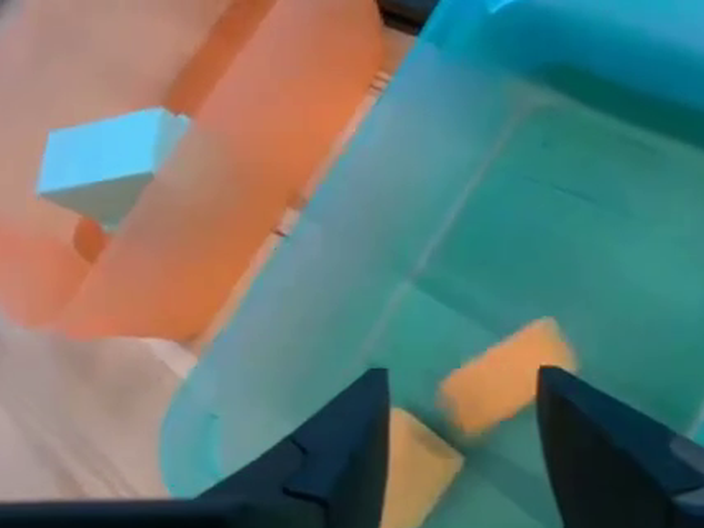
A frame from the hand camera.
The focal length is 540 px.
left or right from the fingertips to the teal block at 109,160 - Left.
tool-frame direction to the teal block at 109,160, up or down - Up.
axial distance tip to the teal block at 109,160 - 12.6 cm.
